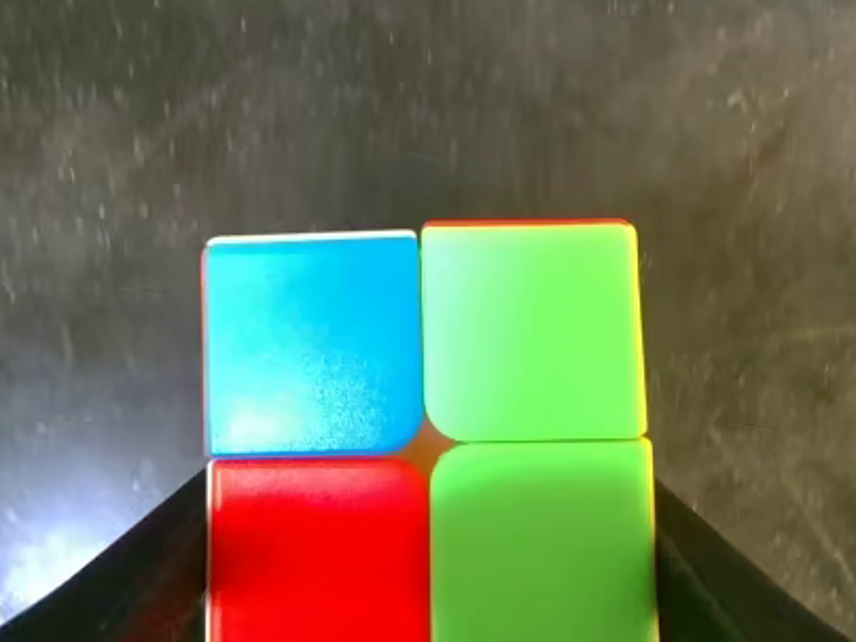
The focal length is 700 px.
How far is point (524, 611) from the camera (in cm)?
6.7
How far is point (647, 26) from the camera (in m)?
0.191
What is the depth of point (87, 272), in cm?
16.2
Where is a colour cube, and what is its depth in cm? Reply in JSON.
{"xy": [465, 327], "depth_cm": 7.9}
